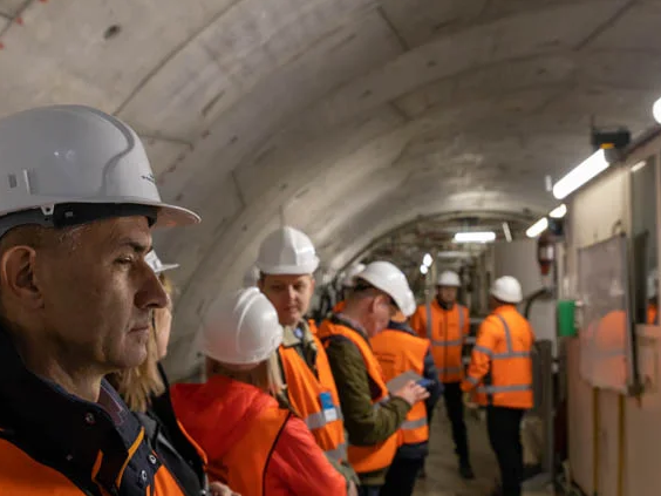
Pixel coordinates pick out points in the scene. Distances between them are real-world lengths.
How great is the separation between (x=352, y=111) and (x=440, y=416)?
6738 millimetres

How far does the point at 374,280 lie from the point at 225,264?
3016mm

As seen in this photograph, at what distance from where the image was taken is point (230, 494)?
1.92m

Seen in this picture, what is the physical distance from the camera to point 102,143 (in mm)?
1268

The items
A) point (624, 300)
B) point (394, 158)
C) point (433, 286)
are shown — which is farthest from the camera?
point (433, 286)

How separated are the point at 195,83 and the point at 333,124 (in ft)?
8.12

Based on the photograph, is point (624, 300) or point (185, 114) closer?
point (185, 114)

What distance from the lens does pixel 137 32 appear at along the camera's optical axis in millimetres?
2996

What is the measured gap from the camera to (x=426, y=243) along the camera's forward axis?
1864cm

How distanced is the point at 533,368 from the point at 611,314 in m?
1.97

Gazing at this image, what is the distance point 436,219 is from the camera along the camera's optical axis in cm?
1558

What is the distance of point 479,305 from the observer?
49.0ft

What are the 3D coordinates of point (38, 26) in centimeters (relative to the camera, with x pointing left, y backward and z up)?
(94, -245, 71)

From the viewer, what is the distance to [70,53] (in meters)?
2.73

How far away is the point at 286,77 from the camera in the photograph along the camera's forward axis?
465cm

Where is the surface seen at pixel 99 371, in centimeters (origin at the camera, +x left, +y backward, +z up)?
(37, -120, -20)

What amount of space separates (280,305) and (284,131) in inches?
90.6

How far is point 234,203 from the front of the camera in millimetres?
6006

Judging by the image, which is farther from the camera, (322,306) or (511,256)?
(322,306)

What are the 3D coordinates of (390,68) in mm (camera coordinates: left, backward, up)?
(-415, -5604, 1263)

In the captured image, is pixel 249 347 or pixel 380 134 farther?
pixel 380 134

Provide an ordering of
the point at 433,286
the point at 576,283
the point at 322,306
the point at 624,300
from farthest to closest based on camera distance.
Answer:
the point at 433,286 > the point at 322,306 > the point at 576,283 > the point at 624,300

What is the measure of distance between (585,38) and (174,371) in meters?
4.33
